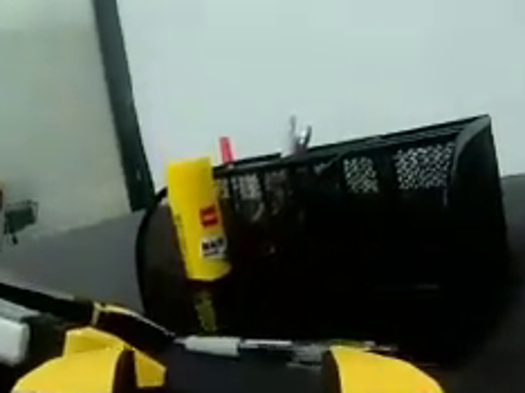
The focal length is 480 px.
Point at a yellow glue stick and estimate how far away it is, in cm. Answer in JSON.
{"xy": [187, 178], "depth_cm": 29.1}
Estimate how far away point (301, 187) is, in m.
0.327
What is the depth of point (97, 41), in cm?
114.0
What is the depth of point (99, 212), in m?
1.091
